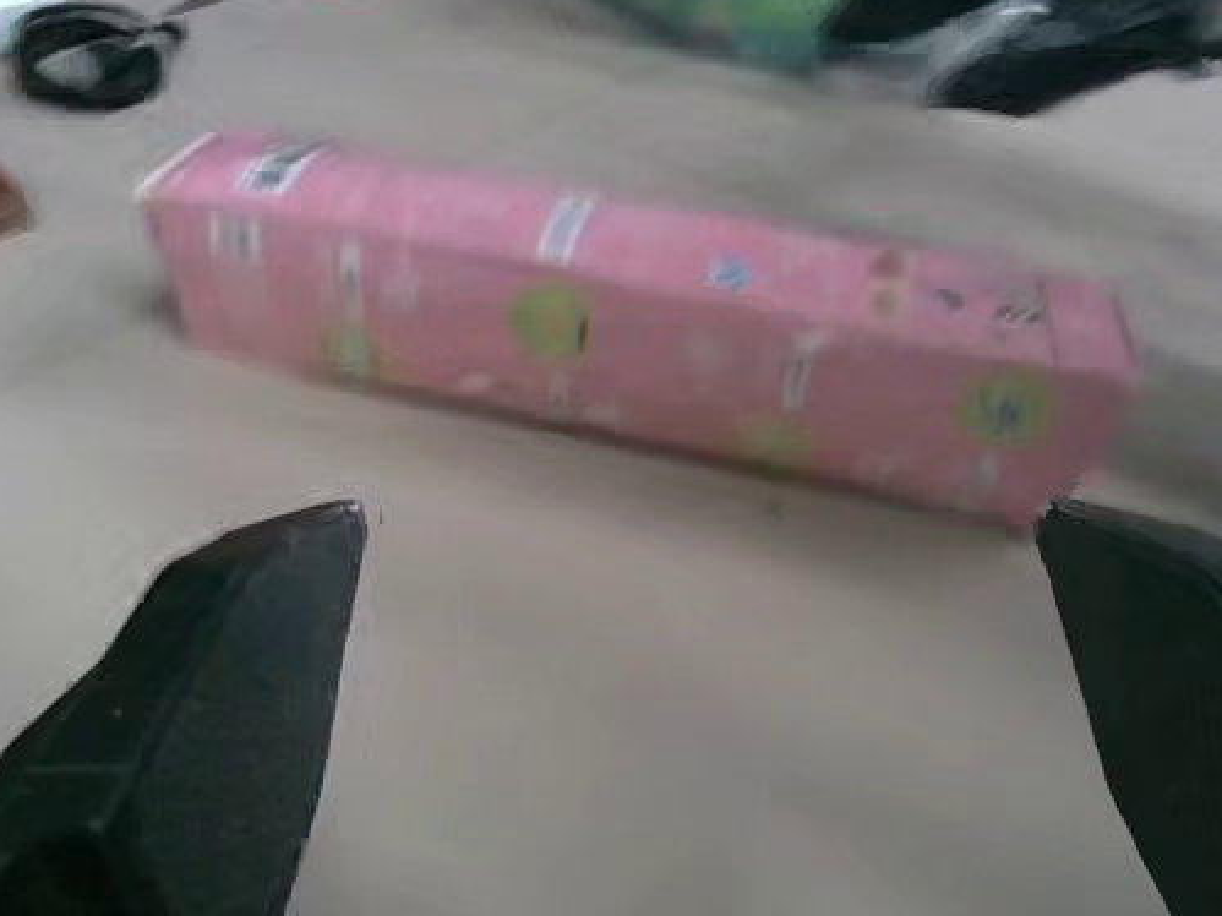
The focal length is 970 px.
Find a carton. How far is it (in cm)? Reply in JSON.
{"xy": [640, 341], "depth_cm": 25.5}
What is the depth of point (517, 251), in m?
0.250
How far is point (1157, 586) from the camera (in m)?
0.078
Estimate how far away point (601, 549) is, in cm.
24.5
